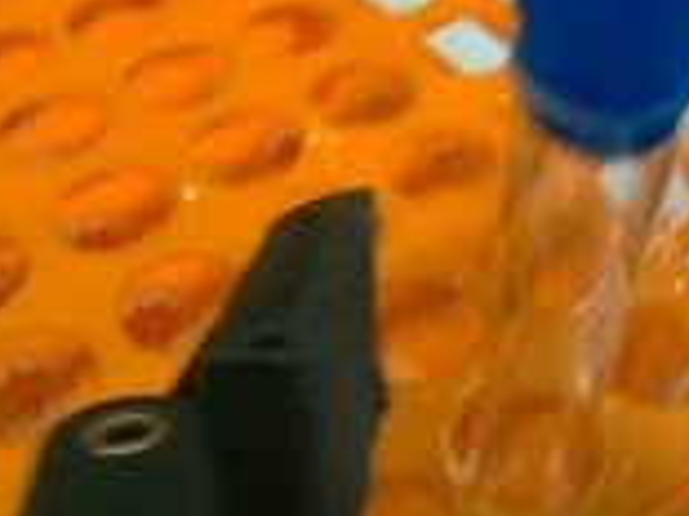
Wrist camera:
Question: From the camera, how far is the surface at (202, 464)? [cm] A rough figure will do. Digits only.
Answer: 7

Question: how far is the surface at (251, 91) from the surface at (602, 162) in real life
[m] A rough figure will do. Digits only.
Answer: 0.10

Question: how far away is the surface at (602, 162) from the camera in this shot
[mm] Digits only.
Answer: 70

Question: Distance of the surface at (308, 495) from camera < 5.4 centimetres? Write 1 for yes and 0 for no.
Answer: 0

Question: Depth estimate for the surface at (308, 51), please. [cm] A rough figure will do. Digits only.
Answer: 18

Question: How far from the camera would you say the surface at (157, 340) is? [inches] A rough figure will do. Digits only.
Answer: 5

